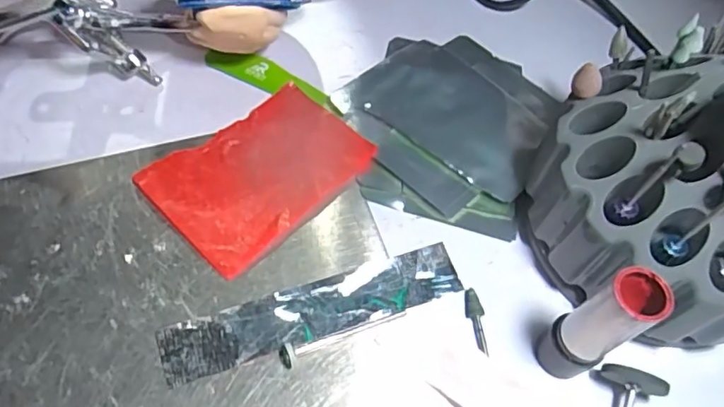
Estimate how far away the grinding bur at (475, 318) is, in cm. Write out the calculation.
Opposite edges: (464, 292), (488, 355)
Real size ≈ 2.5 cm
Size in the image = √((488 - 464)² + (355 - 292)²) = 67 px
Focal length ≈ 560 px
Distance = focal length × real size / size in the image = 560 × 2.5 / 67 = 20.9 cm
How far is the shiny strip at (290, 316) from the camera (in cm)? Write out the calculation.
Opposite edges: (162, 366), (455, 273)
Real size ≈ 11.2 cm
Size in the image = √((455 - 162)² + (366 - 273)²) = 307 px
Distance = focal length × real size / size in the image = 560 × 11.2 / 307 = 20.4 cm
